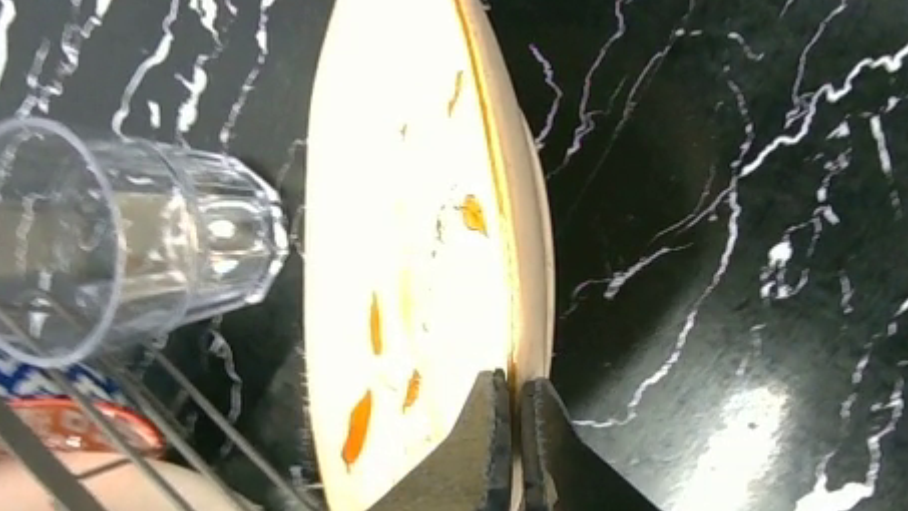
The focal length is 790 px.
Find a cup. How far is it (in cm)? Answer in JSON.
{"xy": [93, 247], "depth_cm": 31.1}
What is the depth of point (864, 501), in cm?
25.2
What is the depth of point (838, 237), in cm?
24.7
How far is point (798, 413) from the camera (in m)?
0.257
